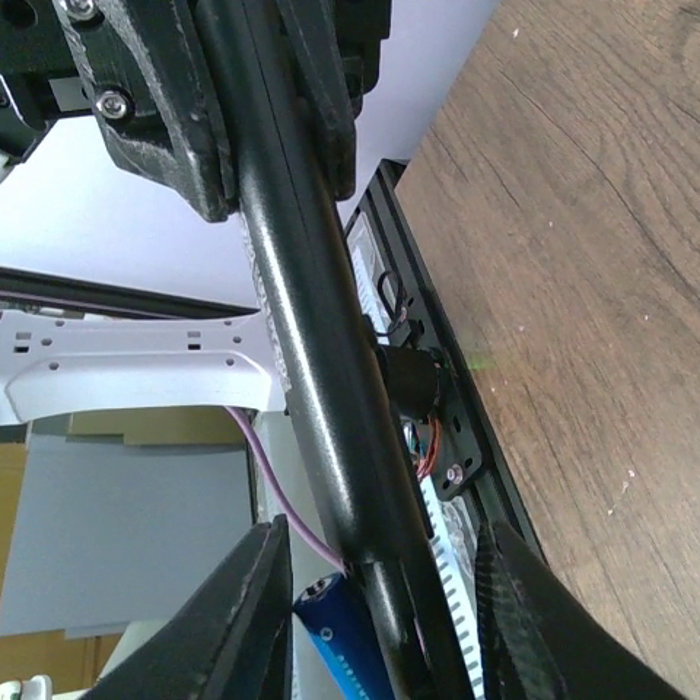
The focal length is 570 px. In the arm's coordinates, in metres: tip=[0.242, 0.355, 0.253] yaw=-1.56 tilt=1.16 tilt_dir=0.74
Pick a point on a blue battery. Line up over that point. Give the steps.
Blue battery: at (334, 616)
Where the gripper would land: (407, 555)
Gap right in the image ≈ -0.003 m
Gap up in the image ≈ -0.009 m
Image right, in the arm's axes = (cos(yaw), sin(yaw)) = (cos(-1.56), sin(-1.56)) = (0.011, -1.000)
Image up, in the arm's axes = (-sin(yaw), cos(yaw)) = (1.000, 0.011)
Move = gap right × image right + gap up × image up = -0.003 × (0.011, -1.000) + (-0.009) × (1.000, 0.011) = (-0.009, 0.003) m
Target = tip + move = (0.242, 0.355) + (-0.009, 0.003) = (0.233, 0.358) m
Length of the move = √((-0.009)² + 0.003²) = 0.009 m
Lined up to begin with (within 0.02 m)? 0.009 < 0.02, so yes
